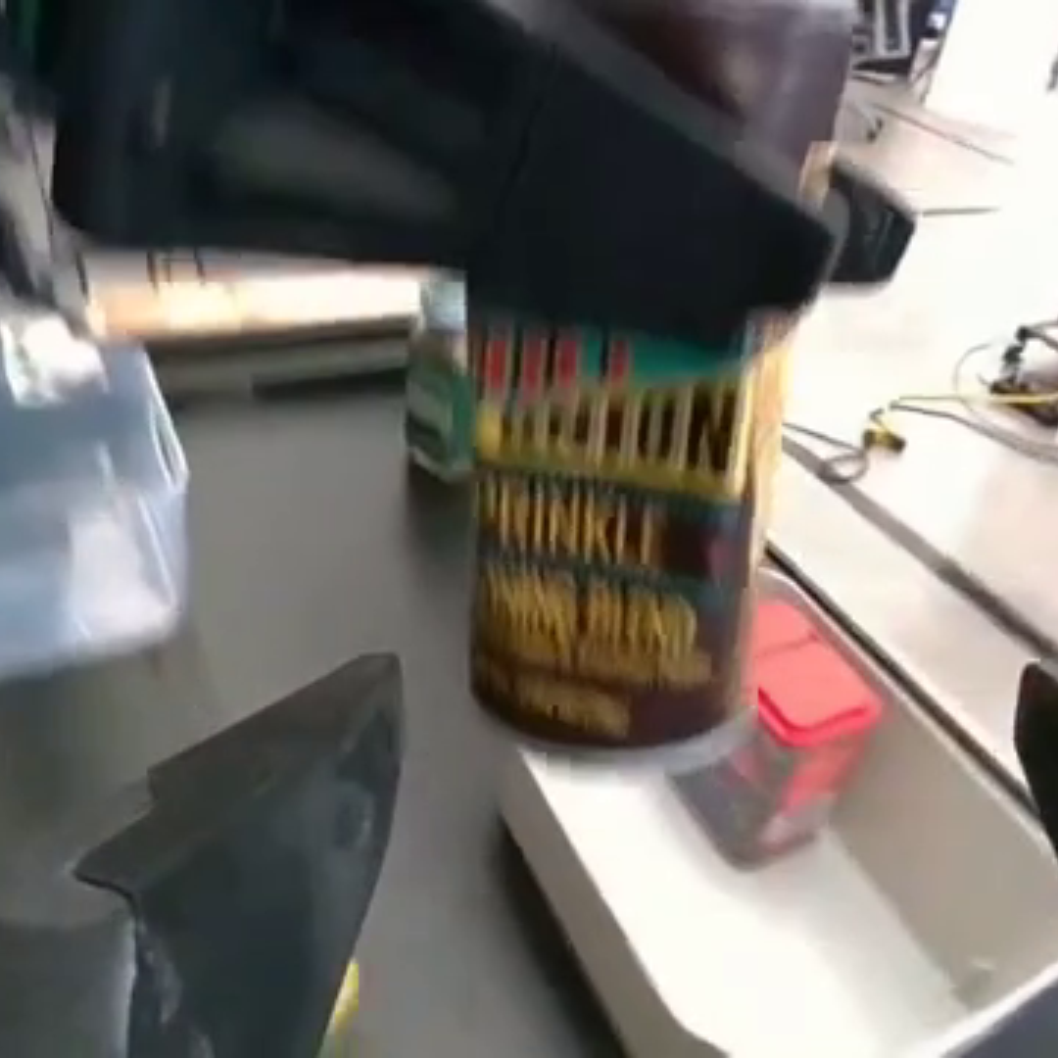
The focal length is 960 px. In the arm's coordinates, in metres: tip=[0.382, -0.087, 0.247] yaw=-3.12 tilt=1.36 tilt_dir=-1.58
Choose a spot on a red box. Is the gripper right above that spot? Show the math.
Red box: at (809, 721)
Going straight down, the gripper lands: below the image
Gap right in the image ≈ 0.080 m
Gap up in the image ≈ 0.174 m
Image right, in the arm's axes = (cos(yaw), sin(yaw)) = (cos(-3.12), sin(-3.12)) = (-1.000, -0.022)
Image up, in the arm's axes = (-sin(yaw), cos(yaw)) = (0.022, -1.000)
Move = gap right × image right + gap up × image up = 0.080 × (-1.000, -0.022) + 0.174 × (0.022, -1.000) = (-0.076, -0.176) m
Target = tip + move = (0.382, -0.087) + (-0.076, -0.176) = (0.306, -0.263) m
Distance to move = √((-0.076)² + (-0.176)²) = 0.192 m
Lined up (within 0.02 m)? 0.192 ≥ 0.02, so no
